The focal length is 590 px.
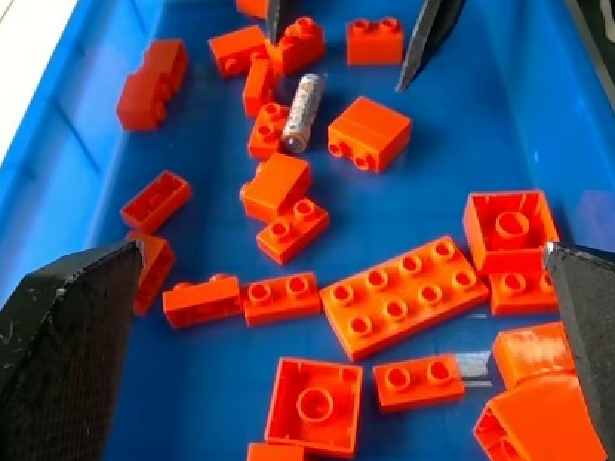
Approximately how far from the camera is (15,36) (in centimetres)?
34.0

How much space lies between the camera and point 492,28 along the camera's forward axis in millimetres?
313

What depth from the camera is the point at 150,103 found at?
11.61 inches

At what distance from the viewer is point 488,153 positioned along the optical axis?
0.27 meters

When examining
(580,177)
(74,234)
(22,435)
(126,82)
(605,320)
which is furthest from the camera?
(126,82)

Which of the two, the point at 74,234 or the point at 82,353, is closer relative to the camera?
the point at 82,353

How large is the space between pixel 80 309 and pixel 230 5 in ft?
1.05

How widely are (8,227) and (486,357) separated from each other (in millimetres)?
179

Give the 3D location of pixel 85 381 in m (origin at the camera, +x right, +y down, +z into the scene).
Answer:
(-0.028, 0.019, 0.073)

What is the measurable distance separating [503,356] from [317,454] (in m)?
0.07

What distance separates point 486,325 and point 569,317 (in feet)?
0.43

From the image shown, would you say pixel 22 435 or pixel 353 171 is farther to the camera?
pixel 353 171

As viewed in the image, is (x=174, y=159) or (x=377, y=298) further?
(x=174, y=159)

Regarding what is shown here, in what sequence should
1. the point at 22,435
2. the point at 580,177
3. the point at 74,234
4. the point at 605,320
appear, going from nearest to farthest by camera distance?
the point at 22,435, the point at 605,320, the point at 580,177, the point at 74,234

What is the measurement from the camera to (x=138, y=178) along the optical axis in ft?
0.93

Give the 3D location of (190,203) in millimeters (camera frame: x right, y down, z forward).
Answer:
(-54, -13, 271)

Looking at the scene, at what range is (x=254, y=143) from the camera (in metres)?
0.28

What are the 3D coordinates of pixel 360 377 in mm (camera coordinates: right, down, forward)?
(18, 51, 204)

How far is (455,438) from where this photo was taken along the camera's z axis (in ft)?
0.66

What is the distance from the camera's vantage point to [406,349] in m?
0.22

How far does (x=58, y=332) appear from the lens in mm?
67

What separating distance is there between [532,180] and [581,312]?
18.2 centimetres

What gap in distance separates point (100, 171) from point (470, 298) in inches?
7.01
